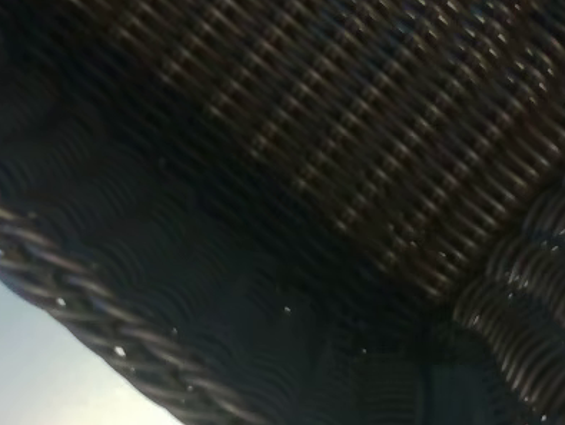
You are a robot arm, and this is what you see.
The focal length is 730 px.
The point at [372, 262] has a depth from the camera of 26.5cm.
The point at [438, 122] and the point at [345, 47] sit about 4.3cm from each other.
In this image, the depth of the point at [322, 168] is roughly 26.5cm.
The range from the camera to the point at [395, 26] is 25.9cm.
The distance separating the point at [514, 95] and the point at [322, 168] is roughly 7.4cm.
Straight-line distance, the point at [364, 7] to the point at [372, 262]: 9.2cm.
